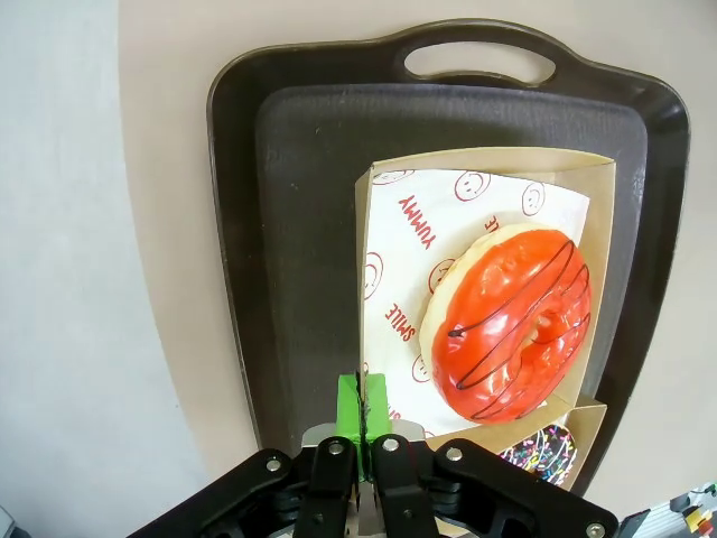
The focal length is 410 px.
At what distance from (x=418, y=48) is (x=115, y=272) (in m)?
1.27

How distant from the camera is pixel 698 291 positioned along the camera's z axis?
25.4cm

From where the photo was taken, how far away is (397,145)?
0.22 m

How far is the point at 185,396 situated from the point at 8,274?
149.6 centimetres

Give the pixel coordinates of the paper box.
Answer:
[493, 158]

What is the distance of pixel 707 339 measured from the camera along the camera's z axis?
0.896 feet

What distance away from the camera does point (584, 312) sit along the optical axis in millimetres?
171

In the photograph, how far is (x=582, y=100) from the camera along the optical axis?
7.96 inches

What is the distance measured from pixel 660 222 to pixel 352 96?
8.45 inches

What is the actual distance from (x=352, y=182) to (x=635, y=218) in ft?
0.63

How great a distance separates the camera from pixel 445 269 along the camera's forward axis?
15.5 cm

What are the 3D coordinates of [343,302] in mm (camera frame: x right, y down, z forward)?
(-9, 17, 253)

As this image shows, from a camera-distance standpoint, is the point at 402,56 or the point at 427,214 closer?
the point at 427,214

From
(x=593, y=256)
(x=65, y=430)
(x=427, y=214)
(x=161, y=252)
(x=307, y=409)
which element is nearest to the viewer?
(x=427, y=214)

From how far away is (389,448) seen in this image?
99mm

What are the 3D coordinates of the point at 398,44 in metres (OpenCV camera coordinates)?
(0.019, -0.113, 0.177)

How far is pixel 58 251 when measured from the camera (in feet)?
3.69

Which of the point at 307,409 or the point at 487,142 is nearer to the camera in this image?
the point at 487,142

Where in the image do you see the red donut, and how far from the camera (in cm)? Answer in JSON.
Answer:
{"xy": [493, 335], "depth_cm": 15.1}
